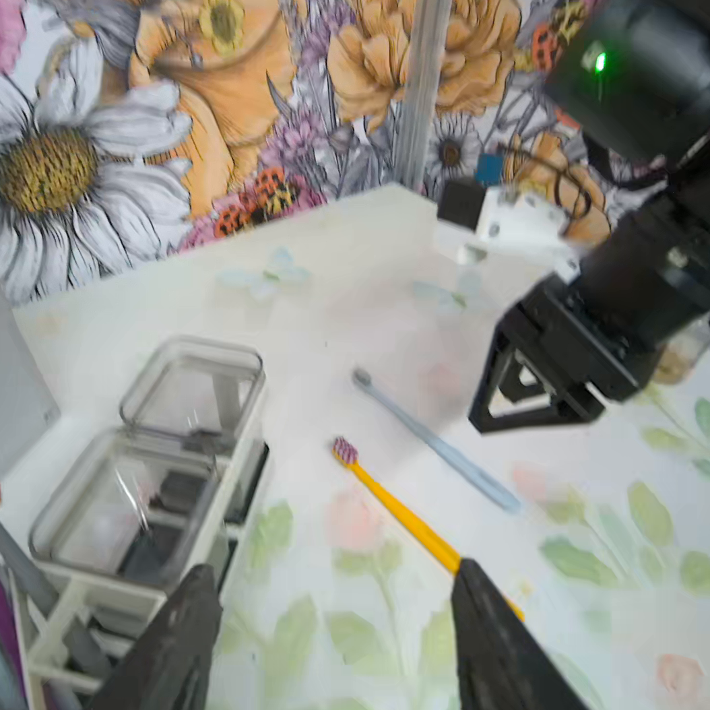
**Question:** Estimate the straight-line distance from the gripper tips to the grey toothbrush at pixel <453, 457>. [inches] Tell me briefly.
**Answer:** Close to 12.6 in.

**Question:** Please say distance from gripper finger tip until the yellow toothbrush at pixel <345, 452>. [inches] Answer in a sentence.
**Answer:** The gap is 11.3 in.

